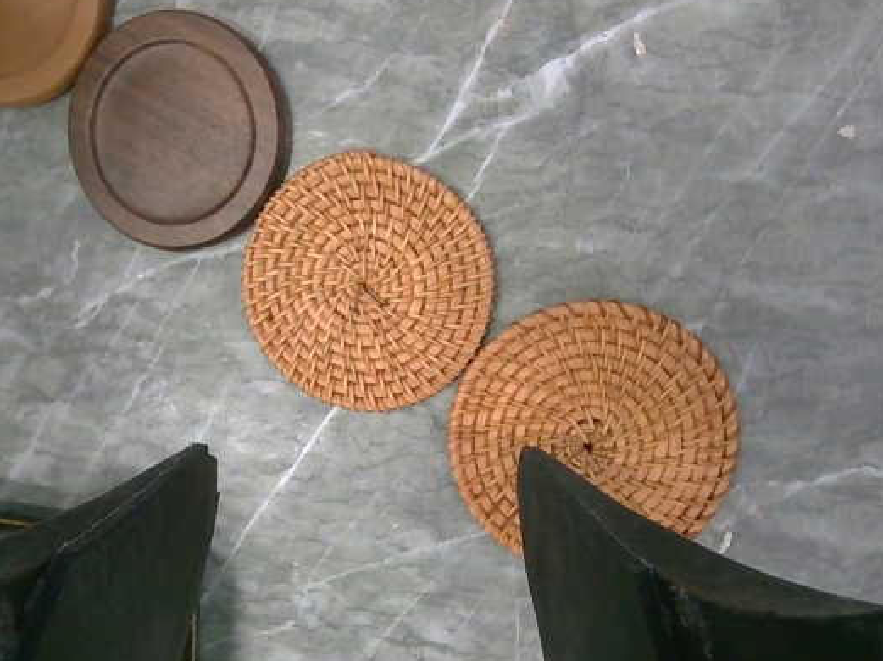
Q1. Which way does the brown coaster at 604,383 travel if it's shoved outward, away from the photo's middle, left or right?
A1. right

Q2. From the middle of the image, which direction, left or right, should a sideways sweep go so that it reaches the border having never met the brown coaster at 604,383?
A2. left

